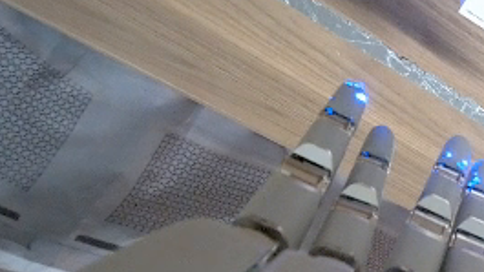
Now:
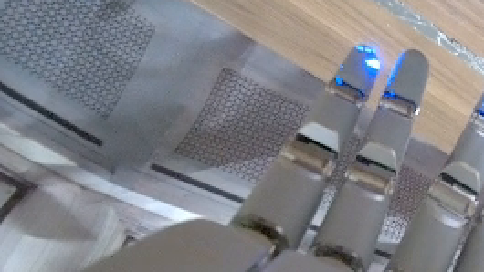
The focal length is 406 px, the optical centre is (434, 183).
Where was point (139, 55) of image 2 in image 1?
[72, 124]
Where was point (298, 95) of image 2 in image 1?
[248, 157]
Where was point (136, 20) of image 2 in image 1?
[71, 89]
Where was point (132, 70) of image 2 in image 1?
[62, 139]
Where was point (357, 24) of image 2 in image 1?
[305, 58]
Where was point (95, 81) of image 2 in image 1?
[18, 151]
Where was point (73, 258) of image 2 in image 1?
out of view
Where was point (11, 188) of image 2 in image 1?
out of view
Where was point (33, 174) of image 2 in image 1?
out of view
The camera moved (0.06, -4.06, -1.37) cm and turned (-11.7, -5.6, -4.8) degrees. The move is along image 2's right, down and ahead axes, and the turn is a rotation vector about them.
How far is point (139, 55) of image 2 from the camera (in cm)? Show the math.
Same point in image 1: (72, 124)
Lens distortion: small, but non-square pixels can throw off triangulation
Depth: about 41.3 cm
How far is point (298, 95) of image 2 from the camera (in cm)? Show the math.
Same point in image 1: (248, 157)
Lens distortion: small, but non-square pixels can throw off triangulation
Depth: about 45.8 cm
